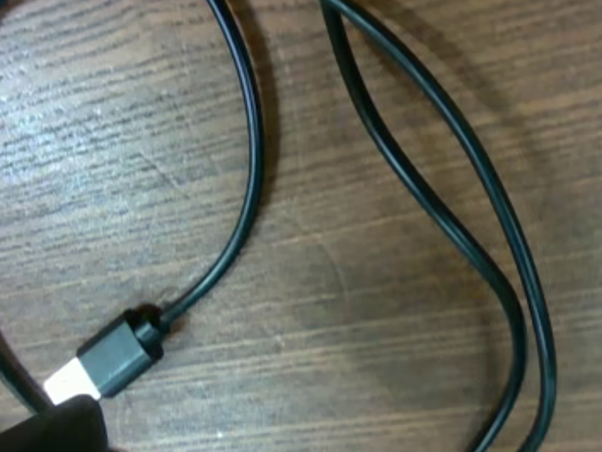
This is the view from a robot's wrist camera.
- lateral move to align with the connector (centimeters; use signs: + is right): -6
- remaining fingertip advance to the connector (centimeters): 4
